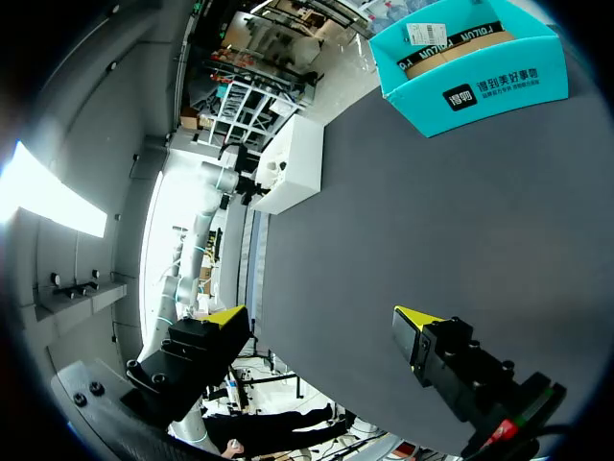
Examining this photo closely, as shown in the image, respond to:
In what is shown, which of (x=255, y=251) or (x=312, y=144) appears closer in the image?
(x=312, y=144)

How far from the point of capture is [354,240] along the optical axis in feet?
1.712

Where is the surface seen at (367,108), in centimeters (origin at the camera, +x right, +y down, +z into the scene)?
(15.1, -41.7, 54.9)

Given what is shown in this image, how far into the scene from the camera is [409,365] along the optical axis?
1.052ft

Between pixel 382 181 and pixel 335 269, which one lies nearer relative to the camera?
pixel 382 181

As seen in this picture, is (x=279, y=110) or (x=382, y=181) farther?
(x=279, y=110)

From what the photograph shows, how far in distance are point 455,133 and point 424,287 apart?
1.063 feet

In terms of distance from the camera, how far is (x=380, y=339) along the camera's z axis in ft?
1.297

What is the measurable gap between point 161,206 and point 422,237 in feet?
16.750

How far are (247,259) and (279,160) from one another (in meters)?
0.784

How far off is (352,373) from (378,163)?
0.552 metres

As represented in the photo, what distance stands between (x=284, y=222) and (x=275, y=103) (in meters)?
3.099

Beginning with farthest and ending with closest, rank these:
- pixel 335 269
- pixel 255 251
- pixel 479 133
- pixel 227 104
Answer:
pixel 227 104 → pixel 255 251 → pixel 335 269 → pixel 479 133

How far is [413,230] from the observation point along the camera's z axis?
0.384 metres

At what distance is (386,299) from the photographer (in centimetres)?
41.0

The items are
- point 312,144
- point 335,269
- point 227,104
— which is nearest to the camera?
point 335,269

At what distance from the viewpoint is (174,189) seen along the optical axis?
146.62 inches

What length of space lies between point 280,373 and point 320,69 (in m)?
4.818

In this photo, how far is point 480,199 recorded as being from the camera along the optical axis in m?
0.269

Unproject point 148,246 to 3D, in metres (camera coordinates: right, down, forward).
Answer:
(-3.965, 0.231, 3.345)

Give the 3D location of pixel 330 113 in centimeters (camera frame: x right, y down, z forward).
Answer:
(11.9, -160.4, 229.8)

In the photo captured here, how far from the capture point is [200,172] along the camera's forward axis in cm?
68.3

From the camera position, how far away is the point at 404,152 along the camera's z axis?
1.385 ft
